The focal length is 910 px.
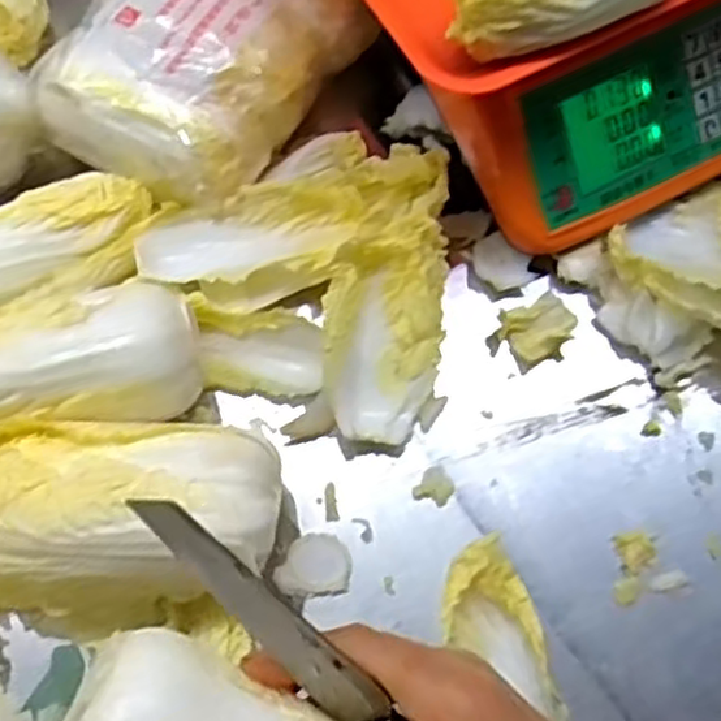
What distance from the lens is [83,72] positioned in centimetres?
46.0

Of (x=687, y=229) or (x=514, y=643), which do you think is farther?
(x=687, y=229)

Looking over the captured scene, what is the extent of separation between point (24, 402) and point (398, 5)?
0.812 ft

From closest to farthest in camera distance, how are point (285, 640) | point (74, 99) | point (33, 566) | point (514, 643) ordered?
point (285, 640) < point (33, 566) < point (514, 643) < point (74, 99)

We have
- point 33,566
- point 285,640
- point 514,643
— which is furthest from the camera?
point 514,643

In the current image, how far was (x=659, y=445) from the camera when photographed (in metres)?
0.464

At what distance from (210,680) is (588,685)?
20.6 centimetres

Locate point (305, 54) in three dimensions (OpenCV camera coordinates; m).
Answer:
(-0.030, -0.169, 0.490)

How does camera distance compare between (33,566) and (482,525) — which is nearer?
(33,566)

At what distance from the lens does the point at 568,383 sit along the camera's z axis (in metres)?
0.486

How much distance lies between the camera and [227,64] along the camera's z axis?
0.475 m

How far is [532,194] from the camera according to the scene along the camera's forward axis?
0.470 meters

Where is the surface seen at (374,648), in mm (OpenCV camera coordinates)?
(4, 94, 303)

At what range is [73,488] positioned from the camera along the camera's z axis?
0.375 m

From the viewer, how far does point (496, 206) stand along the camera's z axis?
18.64 inches

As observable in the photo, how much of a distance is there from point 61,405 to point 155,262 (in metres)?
0.097

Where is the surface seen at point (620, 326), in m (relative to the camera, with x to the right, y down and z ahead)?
(0.137, -0.018, 0.481)

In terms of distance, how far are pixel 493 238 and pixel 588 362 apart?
0.085 m

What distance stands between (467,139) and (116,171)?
0.615ft

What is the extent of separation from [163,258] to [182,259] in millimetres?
10

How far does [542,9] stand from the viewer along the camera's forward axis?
0.385 m

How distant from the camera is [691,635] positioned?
17.05 inches

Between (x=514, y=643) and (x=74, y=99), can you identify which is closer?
(x=514, y=643)
